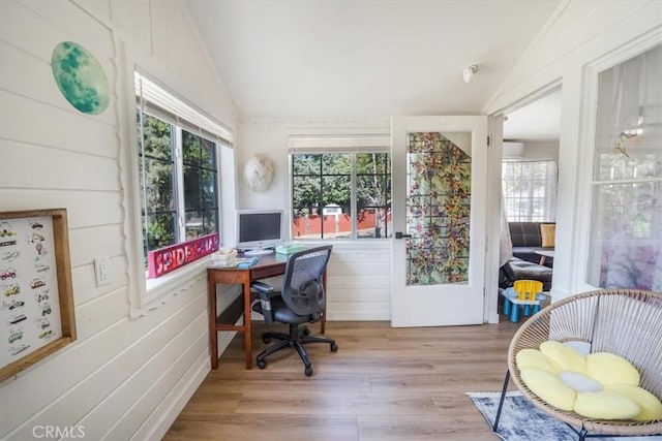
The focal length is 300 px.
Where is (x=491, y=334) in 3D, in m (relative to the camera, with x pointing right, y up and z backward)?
(1.47, -1.04, -2.76)

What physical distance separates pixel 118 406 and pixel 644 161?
2.64 m

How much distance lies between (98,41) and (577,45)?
7.99ft

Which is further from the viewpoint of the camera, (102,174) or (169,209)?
(169,209)

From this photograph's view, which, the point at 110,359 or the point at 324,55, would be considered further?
the point at 324,55

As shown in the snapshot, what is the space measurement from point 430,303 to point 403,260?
1.64ft

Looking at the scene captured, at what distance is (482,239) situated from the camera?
9.34 ft

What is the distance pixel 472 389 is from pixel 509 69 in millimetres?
2430

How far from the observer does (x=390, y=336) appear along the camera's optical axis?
2750mm

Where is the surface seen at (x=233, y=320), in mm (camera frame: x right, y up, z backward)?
(-868, -891, -2674)

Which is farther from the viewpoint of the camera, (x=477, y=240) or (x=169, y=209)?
(x=477, y=240)

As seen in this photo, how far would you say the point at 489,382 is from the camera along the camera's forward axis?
206 cm

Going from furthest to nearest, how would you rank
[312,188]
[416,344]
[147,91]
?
1. [312,188]
2. [416,344]
3. [147,91]

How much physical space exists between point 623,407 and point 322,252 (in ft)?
5.73

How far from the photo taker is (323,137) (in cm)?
308

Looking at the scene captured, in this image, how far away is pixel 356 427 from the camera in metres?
1.68

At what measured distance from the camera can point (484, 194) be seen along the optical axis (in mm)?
2816

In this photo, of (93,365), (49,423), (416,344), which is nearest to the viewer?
(49,423)

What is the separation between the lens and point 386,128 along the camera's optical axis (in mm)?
3070

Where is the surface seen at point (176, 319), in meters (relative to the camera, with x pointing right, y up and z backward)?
(-0.92, -0.59, -1.79)

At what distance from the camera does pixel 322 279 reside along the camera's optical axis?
8.55 feet

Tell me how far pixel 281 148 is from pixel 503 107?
6.71 feet

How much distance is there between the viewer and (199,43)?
6.85 feet
